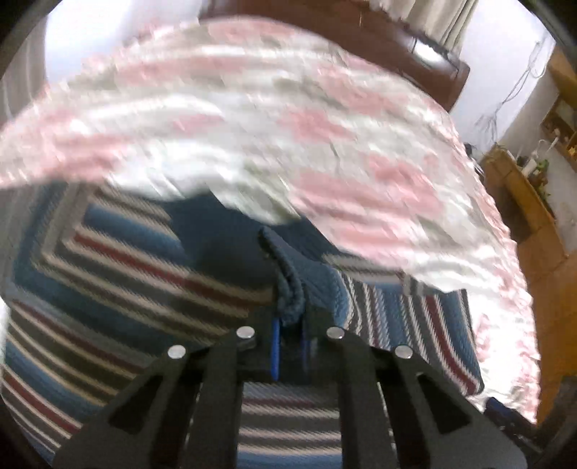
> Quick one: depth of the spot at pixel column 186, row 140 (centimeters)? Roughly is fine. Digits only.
25
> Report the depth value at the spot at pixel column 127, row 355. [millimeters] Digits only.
126
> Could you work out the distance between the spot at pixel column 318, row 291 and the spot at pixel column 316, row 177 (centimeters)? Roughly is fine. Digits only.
20
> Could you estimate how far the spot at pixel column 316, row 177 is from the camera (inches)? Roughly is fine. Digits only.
12
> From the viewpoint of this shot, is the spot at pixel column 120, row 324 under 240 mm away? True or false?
true
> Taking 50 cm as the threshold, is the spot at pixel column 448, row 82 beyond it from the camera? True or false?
true
